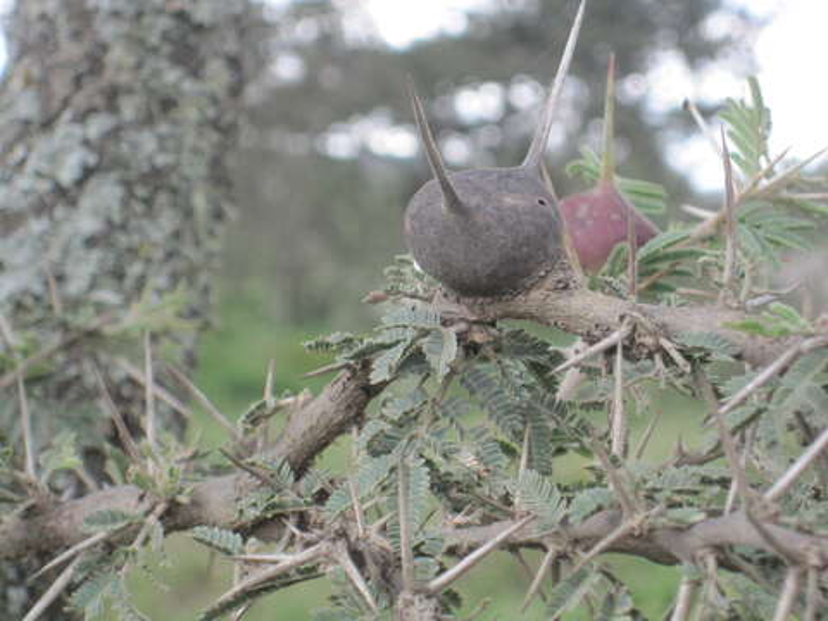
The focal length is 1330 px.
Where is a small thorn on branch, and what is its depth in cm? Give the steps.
Location: (473, 558)
Endpoints: (426, 592), (533, 516)
Size in the image = √((533 - 426)² + (592 - 516)²) = 131 px
Physical size ≈ 2.2 cm
Distance = focal length × physical size / size in the image = 1330 × 2.2 / 131 = 22.3 cm
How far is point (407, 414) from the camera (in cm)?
26.5
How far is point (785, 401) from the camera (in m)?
0.232
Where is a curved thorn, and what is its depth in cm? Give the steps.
Location: (435, 156)
Endpoints: (409, 78), (456, 213)
Size in the image = √((456 - 409)² + (213 - 78)²) = 143 px
Physical size ≈ 2.7 cm
Distance = focal length × physical size / size in the image = 1330 × 2.7 / 143 = 25.1 cm
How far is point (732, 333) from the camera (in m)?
0.240
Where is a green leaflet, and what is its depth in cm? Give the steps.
Location: (219, 539)
Endpoints: (190, 532), (244, 547)
Size in the image = √((244 - 190)² + (547 - 532)²) = 56 px
Physical size ≈ 1.1 cm
Distance = focal length × physical size / size in the image = 1330 × 1.1 / 56 = 26.1 cm
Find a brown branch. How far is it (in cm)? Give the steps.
Location: (614, 311)
Endpoints: (459, 301), (790, 342)
Size in the image = √((790 - 459)² + (342 - 301)²) = 334 px
Physical size ≈ 6.4 cm
Distance = focal length × physical size / size in the image = 1330 × 6.4 / 334 = 25.5 cm
